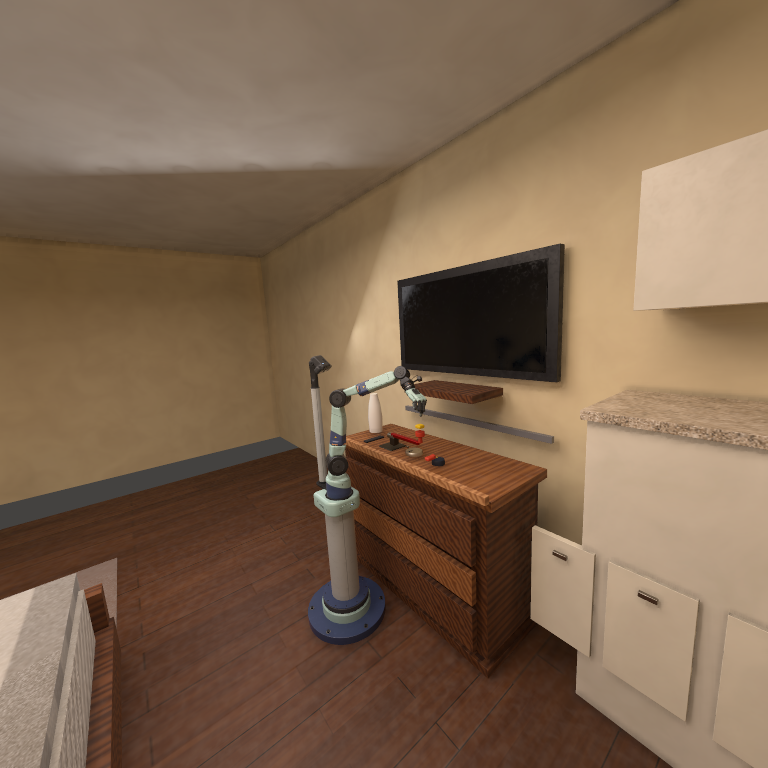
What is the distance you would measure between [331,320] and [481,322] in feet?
6.904

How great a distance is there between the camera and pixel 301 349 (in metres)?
4.583

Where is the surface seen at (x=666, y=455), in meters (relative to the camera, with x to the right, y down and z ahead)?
(0.982, 0.248, 1.164)

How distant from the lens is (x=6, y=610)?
1.419 metres

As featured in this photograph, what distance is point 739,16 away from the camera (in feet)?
4.008

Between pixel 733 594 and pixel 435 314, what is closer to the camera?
pixel 733 594

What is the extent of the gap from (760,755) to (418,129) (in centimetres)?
313.7

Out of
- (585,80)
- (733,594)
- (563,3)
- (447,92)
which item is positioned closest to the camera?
(733,594)

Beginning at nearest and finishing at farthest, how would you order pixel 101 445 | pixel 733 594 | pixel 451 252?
pixel 733 594 → pixel 451 252 → pixel 101 445

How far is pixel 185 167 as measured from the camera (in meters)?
2.409

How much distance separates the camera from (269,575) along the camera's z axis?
2445 millimetres

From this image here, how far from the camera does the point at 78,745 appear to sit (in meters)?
1.135

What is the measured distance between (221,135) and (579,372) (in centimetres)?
253.7

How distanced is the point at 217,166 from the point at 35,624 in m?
2.760

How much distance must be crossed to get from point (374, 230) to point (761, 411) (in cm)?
274.4

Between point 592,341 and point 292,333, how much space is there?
3856mm

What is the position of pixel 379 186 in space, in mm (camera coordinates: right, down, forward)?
(-39, -1695, 2874)

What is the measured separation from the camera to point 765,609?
1026mm

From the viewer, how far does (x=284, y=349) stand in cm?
505.7

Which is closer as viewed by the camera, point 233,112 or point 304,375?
point 233,112

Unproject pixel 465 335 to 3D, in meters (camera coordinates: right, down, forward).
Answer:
(0.554, -0.329, 2.275)

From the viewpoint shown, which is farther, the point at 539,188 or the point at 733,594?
the point at 539,188

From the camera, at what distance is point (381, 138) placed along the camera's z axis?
218.4cm
